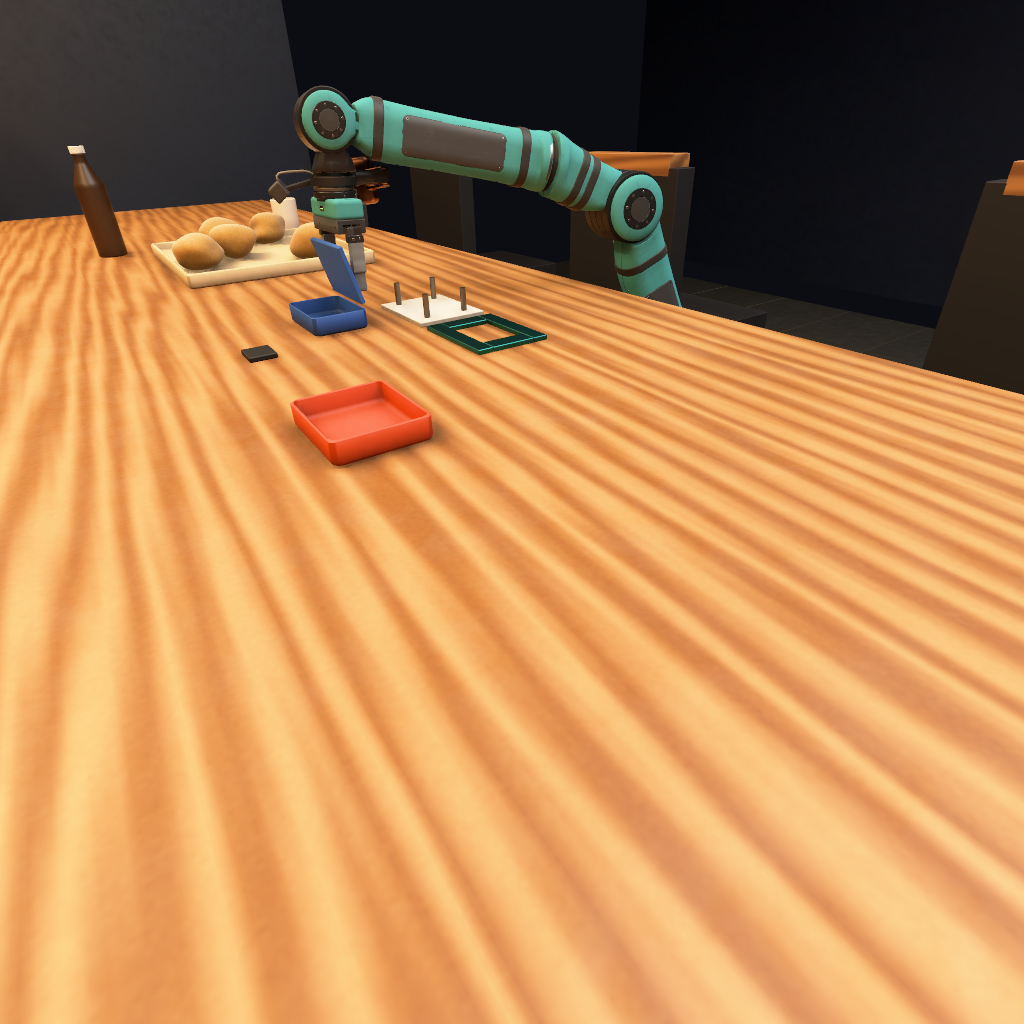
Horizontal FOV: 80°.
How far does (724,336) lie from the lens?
0.898 metres

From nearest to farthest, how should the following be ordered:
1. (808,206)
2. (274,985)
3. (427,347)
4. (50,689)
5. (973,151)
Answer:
1. (274,985)
2. (50,689)
3. (427,347)
4. (973,151)
5. (808,206)

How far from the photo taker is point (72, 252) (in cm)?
175.3

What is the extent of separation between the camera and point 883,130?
4.780 meters

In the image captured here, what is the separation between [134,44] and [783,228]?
16.980 feet

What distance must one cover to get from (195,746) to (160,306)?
110.7 centimetres

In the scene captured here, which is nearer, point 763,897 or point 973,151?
point 763,897

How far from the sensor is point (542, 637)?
38.3cm

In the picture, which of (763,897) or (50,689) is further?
(50,689)

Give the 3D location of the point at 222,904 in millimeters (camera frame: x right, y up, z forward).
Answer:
(-121, -165, 255)

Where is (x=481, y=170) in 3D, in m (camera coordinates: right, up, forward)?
(-0.050, 0.564, 1.006)

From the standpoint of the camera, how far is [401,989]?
0.228 m

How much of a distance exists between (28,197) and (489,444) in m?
3.699

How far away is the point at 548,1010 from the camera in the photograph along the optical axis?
0.222m

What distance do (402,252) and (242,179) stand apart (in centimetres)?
258.7

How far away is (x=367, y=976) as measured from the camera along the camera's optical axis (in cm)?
23.2

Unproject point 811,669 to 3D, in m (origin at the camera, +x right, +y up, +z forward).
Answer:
(0.174, -0.092, 0.354)

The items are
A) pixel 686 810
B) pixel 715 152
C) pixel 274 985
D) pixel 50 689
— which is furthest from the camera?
pixel 715 152

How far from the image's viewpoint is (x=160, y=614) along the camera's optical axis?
0.412 m

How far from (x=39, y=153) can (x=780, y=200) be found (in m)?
5.601

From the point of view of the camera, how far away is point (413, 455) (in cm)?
60.1

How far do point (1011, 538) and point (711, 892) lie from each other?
38.1 cm
